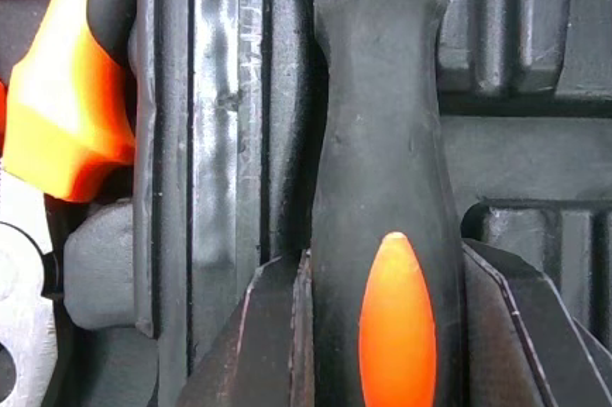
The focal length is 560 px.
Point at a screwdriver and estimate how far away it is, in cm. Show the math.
Pixel: (380, 168)
Opposite edges: (310, 244), (461, 240)
Size in the image = √((461 − 310)² + (244 − 240)²) = 151 px
Physical size ≈ 2.2 cm
Distance from the camera = focal length × physical size ÷ size in the image = 560 × 2.2 ÷ 151 = 8.2 cm
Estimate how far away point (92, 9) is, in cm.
10.6
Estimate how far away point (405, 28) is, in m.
0.085
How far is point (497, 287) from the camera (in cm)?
7.4
